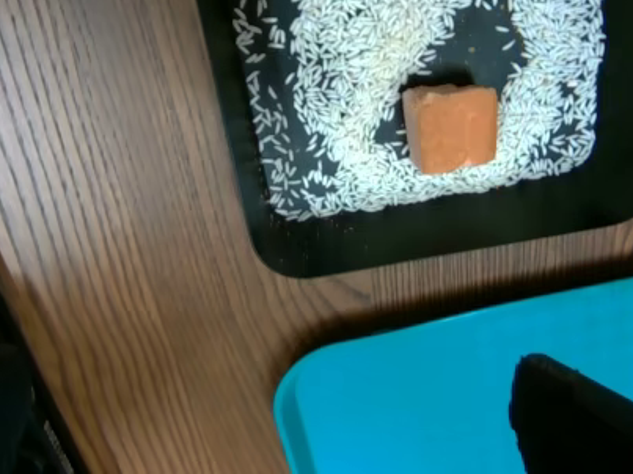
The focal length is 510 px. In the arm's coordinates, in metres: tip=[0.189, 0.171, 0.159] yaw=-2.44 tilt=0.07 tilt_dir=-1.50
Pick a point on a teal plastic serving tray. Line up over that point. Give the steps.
Teal plastic serving tray: at (390, 402)
Where the gripper would land: (255, 130)
Error right in the picture ≈ 0.086 m
Error up in the picture ≈ -0.179 m
Picture right, in the arm's axes = (cos(yaw), sin(yaw)) = (cos(-2.44), sin(-2.44)) = (-0.764, -0.645)
Picture up, in the arm's axes = (-sin(yaw), cos(yaw)) = (0.645, -0.764)
Move = error right * picture right + error up * picture up = 0.086 * (-0.764, -0.645) + (-0.179) * (0.645, -0.764) = (-0.181, 0.081) m
Goal = tip + move = (0.189, 0.171) + (-0.181, 0.081) = (0.008, 0.252) m
Distance to move = sqrt((-0.181)^2 + 0.081^2) = 0.198 m
Lined up before the move (within 0.02 m)? 0.198 >= 0.02, so no
